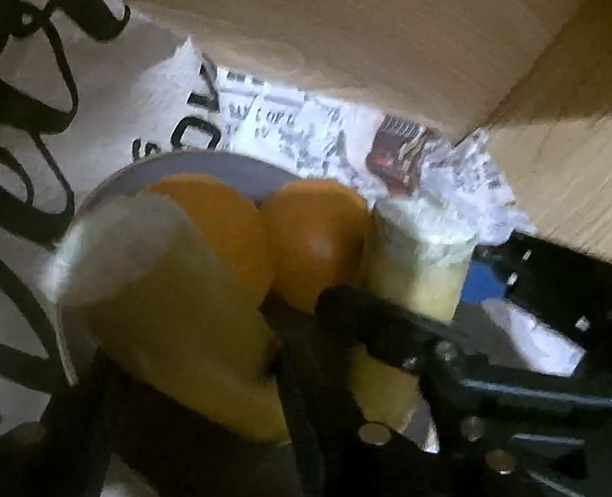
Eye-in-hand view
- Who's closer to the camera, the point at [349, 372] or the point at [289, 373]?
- The point at [289, 373]
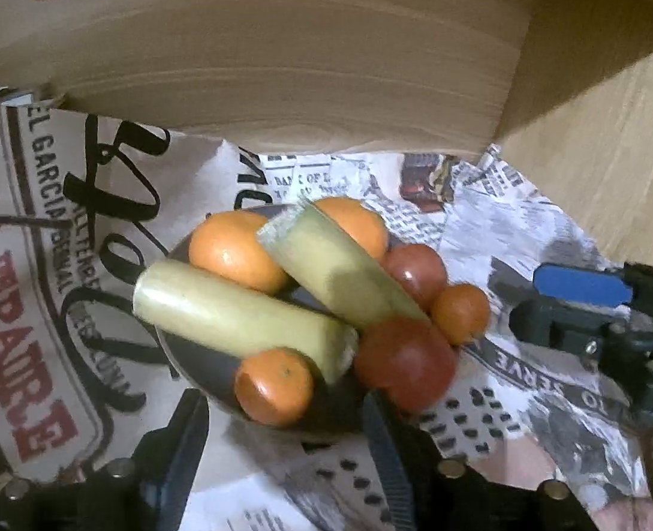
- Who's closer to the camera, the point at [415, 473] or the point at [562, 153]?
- The point at [415, 473]
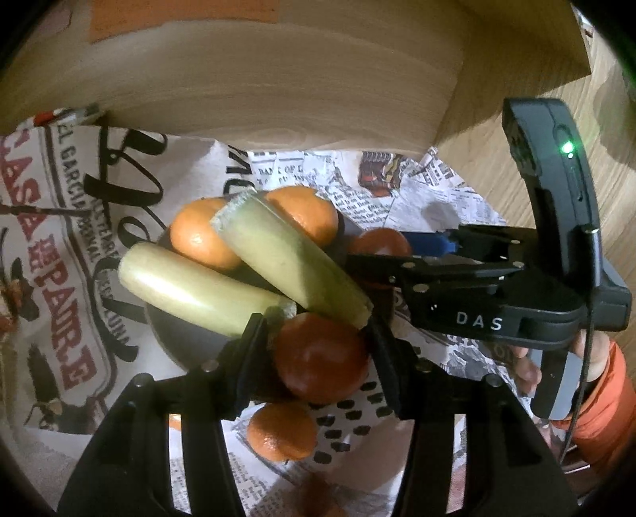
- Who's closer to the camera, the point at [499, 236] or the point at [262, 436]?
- The point at [262, 436]
